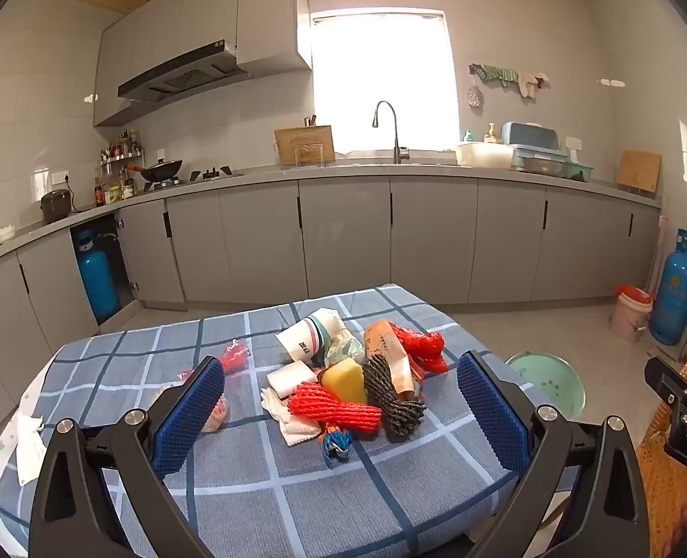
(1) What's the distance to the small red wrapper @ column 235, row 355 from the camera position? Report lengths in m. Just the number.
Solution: 0.425
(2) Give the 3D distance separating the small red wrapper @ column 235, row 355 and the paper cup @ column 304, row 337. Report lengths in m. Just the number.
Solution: 0.121
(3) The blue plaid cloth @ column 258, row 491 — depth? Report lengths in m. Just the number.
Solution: 0.241
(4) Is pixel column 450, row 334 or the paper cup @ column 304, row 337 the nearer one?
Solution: paper cup @ column 304, row 337
